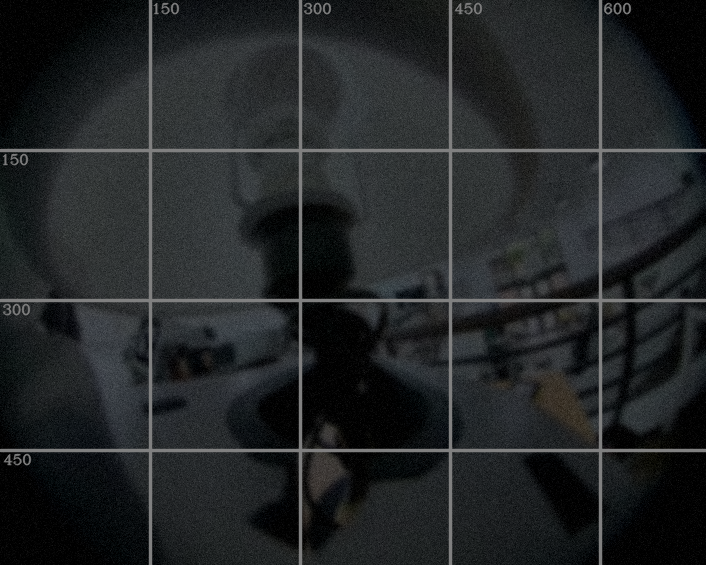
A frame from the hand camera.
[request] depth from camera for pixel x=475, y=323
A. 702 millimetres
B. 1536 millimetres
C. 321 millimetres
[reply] A
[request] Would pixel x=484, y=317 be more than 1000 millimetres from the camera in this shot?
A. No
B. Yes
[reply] A
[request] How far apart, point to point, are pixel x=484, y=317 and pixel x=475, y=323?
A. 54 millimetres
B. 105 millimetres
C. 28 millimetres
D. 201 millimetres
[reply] A
